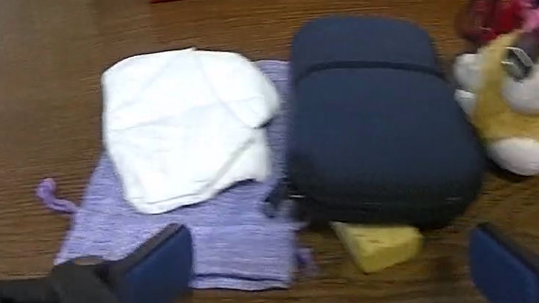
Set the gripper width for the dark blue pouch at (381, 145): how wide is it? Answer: 69 mm.
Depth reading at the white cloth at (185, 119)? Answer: 232 mm.
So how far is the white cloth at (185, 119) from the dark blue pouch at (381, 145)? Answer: 93 mm.
